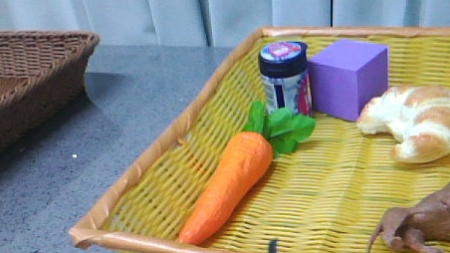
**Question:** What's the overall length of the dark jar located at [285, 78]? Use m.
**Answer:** 0.067 metres

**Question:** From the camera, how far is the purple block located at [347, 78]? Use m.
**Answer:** 0.485 metres

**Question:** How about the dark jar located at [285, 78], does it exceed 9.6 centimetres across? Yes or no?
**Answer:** No

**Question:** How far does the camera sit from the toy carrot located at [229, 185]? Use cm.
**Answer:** 38.3 centimetres

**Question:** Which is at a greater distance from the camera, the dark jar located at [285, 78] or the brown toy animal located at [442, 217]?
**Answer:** The dark jar

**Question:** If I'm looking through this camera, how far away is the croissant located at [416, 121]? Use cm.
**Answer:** 43.5 centimetres

